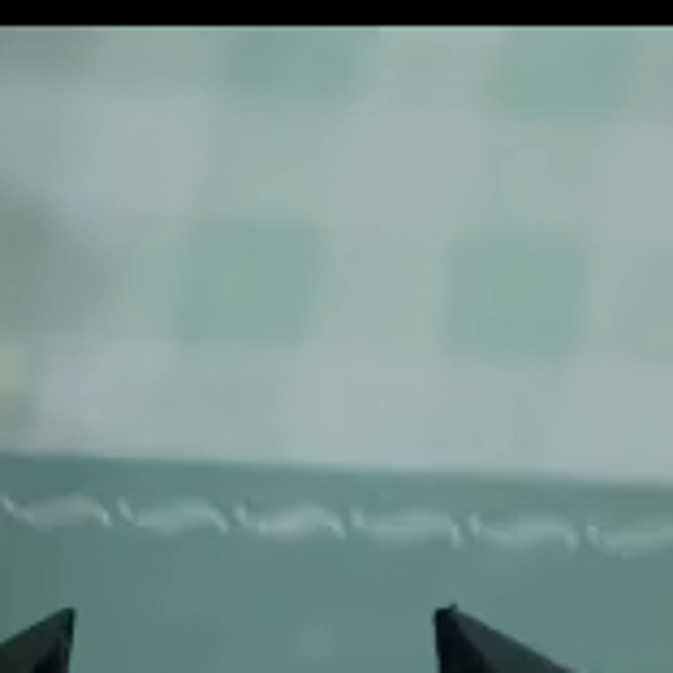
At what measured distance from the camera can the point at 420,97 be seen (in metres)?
0.31

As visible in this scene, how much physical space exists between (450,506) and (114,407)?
0.11 m

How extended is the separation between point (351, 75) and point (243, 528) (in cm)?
14.3

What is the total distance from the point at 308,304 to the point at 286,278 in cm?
1.0

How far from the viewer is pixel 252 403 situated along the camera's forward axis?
0.31m

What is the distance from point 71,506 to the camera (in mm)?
303

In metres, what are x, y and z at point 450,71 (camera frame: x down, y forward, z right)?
(-0.080, 0.315, 0.034)

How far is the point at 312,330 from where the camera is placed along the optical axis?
1.015ft

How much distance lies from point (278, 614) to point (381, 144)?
0.15 meters

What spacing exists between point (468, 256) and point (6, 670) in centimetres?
20.3

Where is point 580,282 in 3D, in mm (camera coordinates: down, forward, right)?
(-16, 317, 75)

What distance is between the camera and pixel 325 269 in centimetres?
31.0

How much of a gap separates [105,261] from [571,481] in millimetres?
161

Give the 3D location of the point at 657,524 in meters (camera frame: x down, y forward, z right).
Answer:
(0.060, 0.318, 0.101)

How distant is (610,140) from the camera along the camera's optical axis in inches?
12.54

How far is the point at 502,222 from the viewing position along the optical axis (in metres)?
0.32

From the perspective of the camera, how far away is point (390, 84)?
1.028 ft

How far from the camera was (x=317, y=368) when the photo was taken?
30.9 cm
